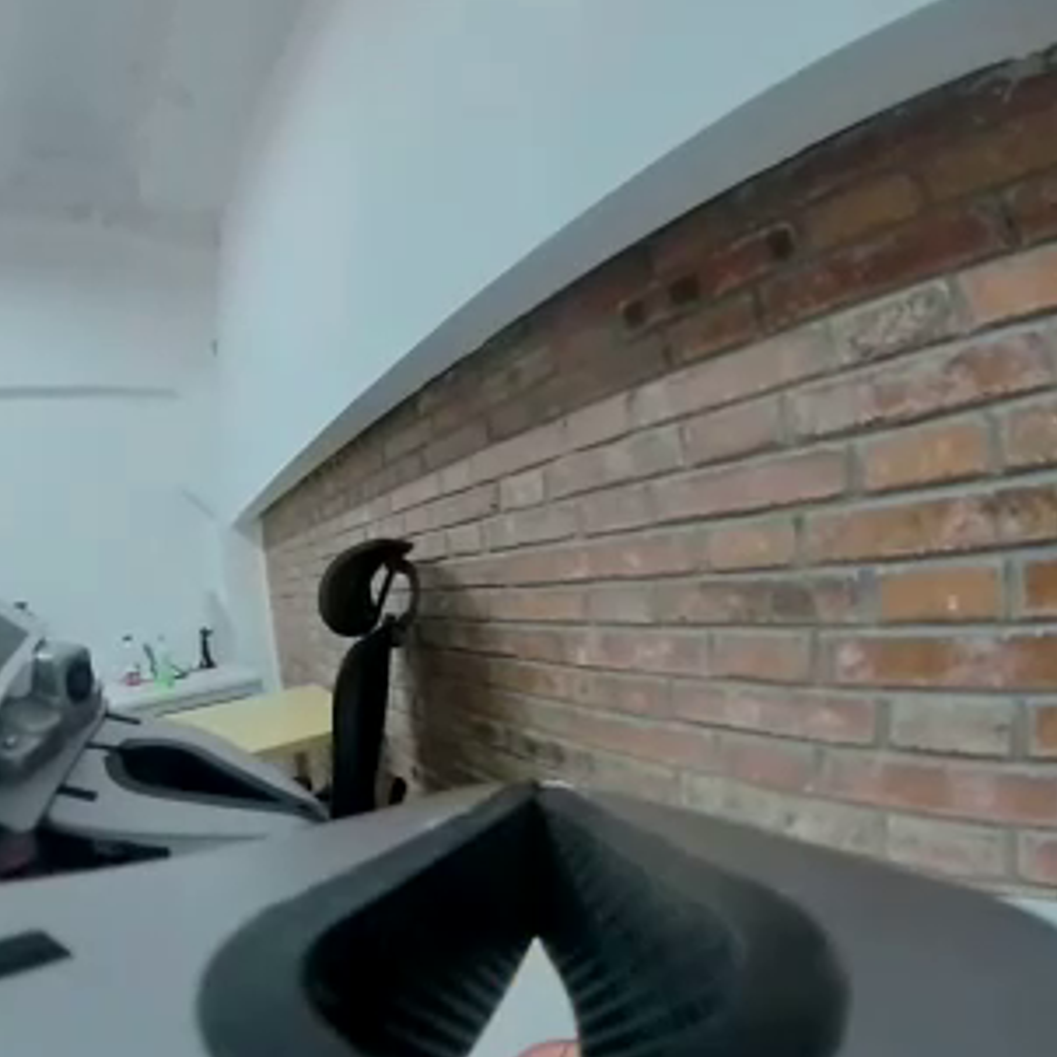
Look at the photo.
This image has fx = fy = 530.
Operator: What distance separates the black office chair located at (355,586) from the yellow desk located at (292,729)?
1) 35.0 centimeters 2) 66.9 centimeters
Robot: 2) 66.9 centimeters
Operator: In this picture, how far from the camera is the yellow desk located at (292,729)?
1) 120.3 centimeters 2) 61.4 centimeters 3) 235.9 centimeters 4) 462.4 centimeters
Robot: 1) 120.3 centimeters
